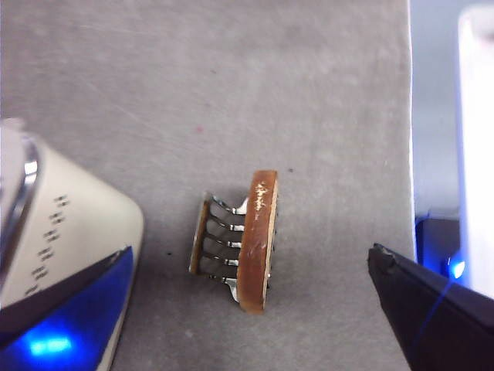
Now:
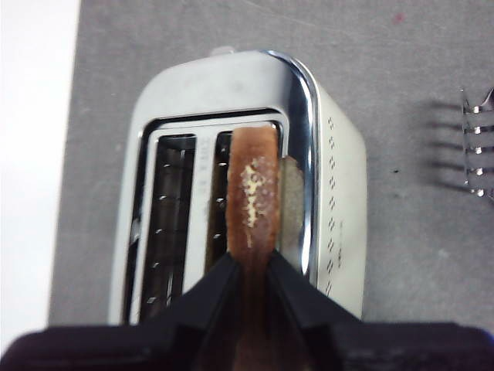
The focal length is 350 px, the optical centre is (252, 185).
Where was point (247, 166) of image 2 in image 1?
out of view
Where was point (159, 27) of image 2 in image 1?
[9, 87]
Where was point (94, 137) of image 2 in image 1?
out of view
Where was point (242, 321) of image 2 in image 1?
moved
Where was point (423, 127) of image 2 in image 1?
[197, 219]
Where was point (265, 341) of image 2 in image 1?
moved
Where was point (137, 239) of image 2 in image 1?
out of view
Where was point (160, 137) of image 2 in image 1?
out of view
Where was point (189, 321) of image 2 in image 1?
on the gripper
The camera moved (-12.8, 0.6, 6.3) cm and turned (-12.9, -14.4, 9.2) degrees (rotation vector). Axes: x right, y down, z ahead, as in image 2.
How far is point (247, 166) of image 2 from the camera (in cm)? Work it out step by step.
Same point in image 1: out of view, so can't triangulate
Depth: about 11.8 cm
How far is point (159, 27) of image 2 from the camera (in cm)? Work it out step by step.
Same point in image 1: (9, 87)
Lens distortion: small
Corrected for the turn = (9, 87) rotated by (12.9, 14.4, -9.2) degrees = (93, 48)
Parallax in x = 93 - 159 = -66 px
Pixels from centre = 93 - 252 = -159 px
Depth = (focal length * move right - pixels from centre * move ahead) / parallax = (350 * (-12.8) - (-159) * 6.3) / (-66) = (-4480 - (-1001.7)) / (-66) = -3478.3 / (-66) = 52.7 cm
